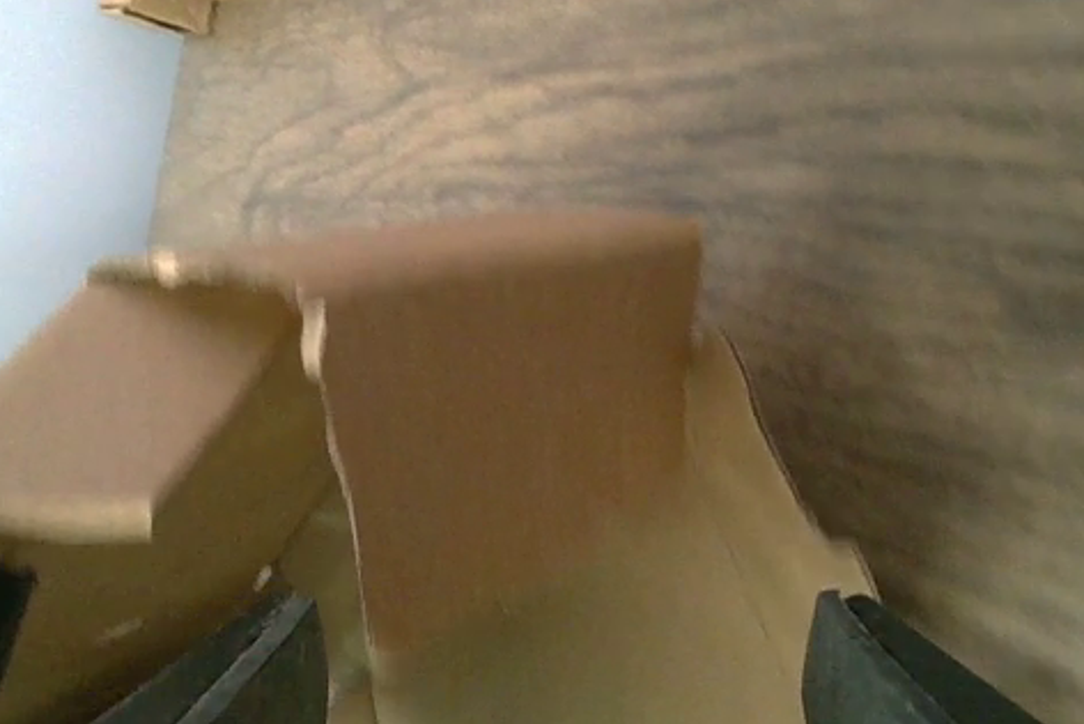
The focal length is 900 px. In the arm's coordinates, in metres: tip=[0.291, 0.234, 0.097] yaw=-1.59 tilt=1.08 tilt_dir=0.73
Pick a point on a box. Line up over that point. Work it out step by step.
Box: at (476, 433)
Where the gripper would land: (977, 619)
Gap right in the image ~ -0.029 m
Gap up in the image ~ 0.026 m
Image right, in the arm's axes = (cos(yaw), sin(yaw)) = (cos(-1.59), sin(-1.59)) = (-0.019, -1.000)
Image up, in the arm's axes = (-sin(yaw), cos(yaw)) = (1.000, -0.019)
Move = gap right * image right + gap up * image up = -0.029 * (-0.019, -1.000) + 0.026 * (1.000, -0.019) = (0.027, 0.029) m
Goal = tip + move = (0.291, 0.234) + (0.027, 0.029) = (0.318, 0.263) m
Length of the move = sqrt(0.027**2 + 0.029**2) = 0.040 m
Lined up before moving (within 0.02 m)? 0.040 >= 0.02, so no
